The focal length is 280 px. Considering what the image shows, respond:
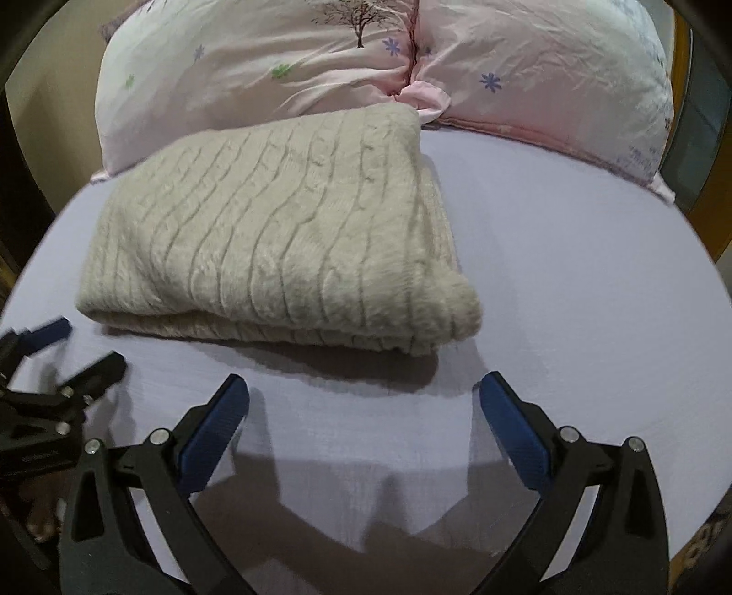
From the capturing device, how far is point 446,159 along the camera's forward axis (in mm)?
224

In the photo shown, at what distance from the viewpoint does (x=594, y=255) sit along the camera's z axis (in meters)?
0.153

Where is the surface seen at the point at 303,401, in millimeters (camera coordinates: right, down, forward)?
(-25, 43, 112)

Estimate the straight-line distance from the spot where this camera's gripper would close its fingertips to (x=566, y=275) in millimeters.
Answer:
140

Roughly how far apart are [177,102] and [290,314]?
376mm

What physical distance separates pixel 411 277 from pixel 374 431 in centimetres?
6.4

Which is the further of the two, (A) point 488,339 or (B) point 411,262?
(A) point 488,339

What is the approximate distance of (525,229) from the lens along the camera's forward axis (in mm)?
168

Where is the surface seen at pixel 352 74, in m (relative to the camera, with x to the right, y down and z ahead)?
(-0.011, -0.260, 0.247)

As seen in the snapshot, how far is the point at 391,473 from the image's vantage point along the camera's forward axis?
0.304 ft

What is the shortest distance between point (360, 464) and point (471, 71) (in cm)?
36.6

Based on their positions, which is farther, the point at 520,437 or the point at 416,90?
the point at 416,90

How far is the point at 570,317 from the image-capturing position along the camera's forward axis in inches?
4.98

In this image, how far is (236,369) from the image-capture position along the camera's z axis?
4.75 inches

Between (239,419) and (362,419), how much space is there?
5.0cm

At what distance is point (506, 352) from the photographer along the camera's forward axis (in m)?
0.119

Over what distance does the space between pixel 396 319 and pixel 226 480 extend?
9.7cm

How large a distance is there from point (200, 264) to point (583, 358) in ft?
0.611

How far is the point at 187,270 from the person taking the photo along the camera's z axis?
0.097m

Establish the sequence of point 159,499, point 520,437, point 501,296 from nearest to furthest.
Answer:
point 159,499, point 520,437, point 501,296

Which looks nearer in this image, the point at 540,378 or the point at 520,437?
the point at 520,437

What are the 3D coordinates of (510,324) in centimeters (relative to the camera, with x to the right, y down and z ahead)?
(7.5, 1.2, 12.7)

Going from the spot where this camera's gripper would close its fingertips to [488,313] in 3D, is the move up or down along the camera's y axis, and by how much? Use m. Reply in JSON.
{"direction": "up", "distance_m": 0.030}

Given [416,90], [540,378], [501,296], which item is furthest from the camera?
[416,90]

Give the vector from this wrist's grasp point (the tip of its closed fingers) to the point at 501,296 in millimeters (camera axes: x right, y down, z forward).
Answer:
(74, -39, 8)

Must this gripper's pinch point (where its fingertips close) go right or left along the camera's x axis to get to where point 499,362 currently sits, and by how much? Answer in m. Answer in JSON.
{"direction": "right", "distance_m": 0.063}

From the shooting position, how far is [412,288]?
0.080 meters
